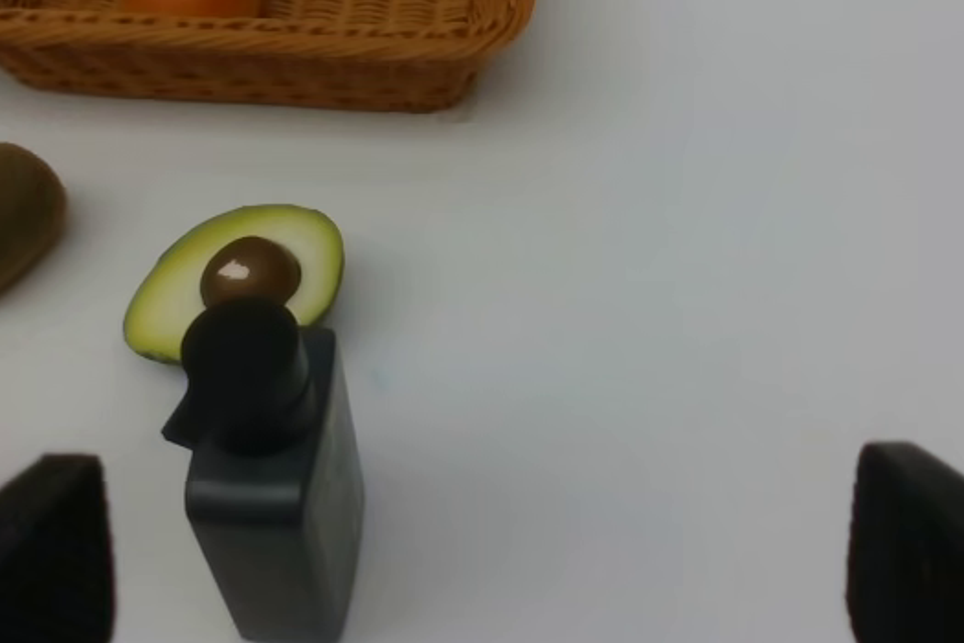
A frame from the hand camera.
Input: I need to center on the green bottle at column 274, row 484. Shift left or right? Reply in plain English.
Output: The green bottle at column 274, row 484? left.
Input: If the hand keeps moving straight where it points, how far until the fingertips are level with the green bottle at column 274, row 484, in inches? Reply in plain English.
Output: Around 6.2 inches forward.
Input: quick check: the avocado at column 235, row 278 left or right of the tool tip
Reply in plain English.
Output: Looks like left.
